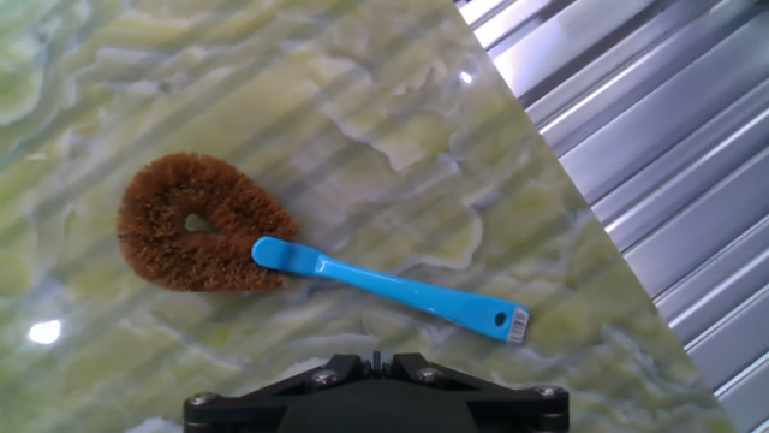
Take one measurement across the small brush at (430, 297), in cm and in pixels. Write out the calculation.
Physical span ≈ 18.1 cm
Opposite edges: (255, 243), (525, 327)
Apparent span = √((525 − 255)² + (327 − 243)²) = 283 px
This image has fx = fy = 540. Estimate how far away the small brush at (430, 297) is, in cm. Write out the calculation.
Depth = focal length × physical span / apparent span = 540 × 18.1 / 283 = 34.5 cm
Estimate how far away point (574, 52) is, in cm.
37.0
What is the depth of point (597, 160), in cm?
37.1
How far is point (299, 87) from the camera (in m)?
0.357
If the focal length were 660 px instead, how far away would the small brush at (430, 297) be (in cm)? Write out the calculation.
Depth = focal length × physical span / apparent span = 660 × 18.1 / 283 = 42.2 cm
